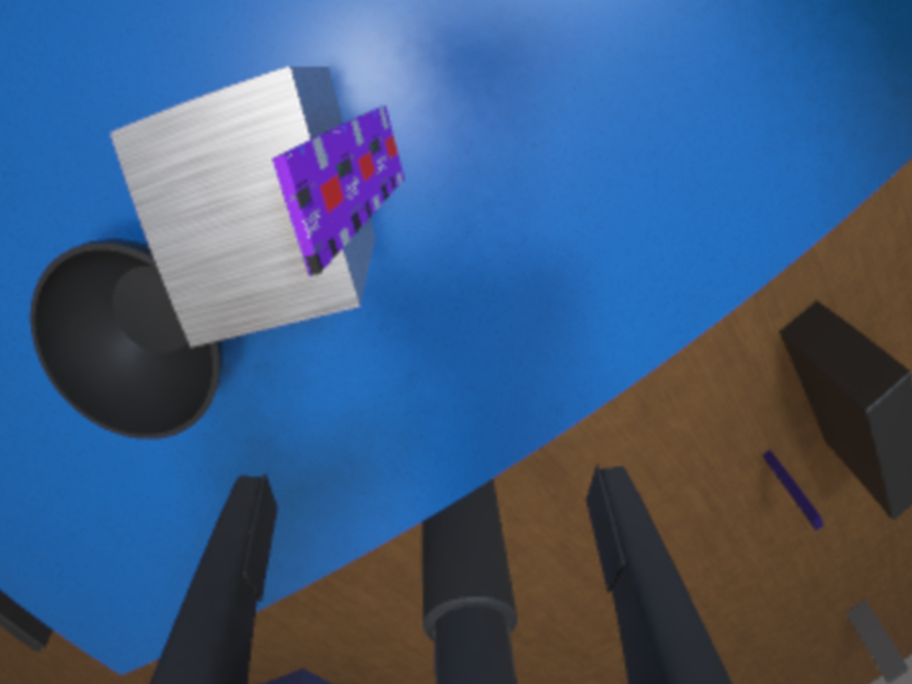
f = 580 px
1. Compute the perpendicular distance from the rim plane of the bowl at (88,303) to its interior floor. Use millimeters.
57
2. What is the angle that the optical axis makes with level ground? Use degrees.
63
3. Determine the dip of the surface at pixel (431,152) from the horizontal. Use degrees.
0
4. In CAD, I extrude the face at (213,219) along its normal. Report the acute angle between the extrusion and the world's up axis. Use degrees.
0
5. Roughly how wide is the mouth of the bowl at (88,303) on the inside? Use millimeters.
127
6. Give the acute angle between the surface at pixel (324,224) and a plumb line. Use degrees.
11
